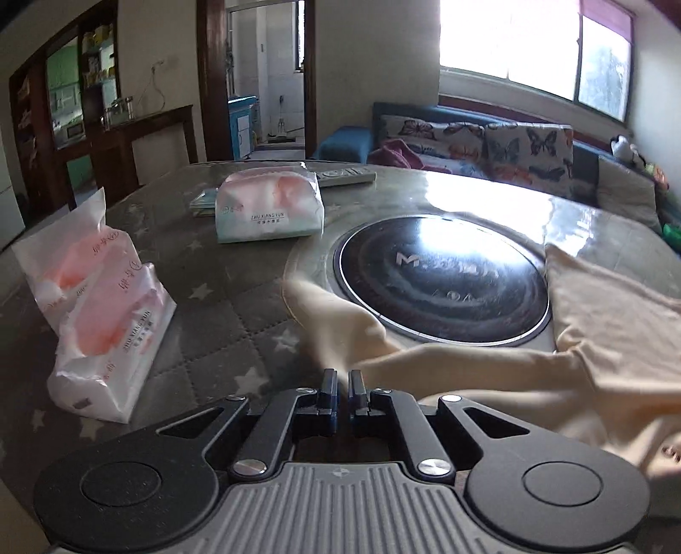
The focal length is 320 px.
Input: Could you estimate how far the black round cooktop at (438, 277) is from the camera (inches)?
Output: 12.1 inches
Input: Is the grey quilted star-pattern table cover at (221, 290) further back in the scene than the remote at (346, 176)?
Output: no
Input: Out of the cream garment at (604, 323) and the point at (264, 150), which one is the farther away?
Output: the point at (264, 150)
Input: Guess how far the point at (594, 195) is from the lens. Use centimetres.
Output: 154.9 centimetres
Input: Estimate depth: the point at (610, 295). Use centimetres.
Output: 27.6 centimetres
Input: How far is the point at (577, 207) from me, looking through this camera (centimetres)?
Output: 50.8 centimetres
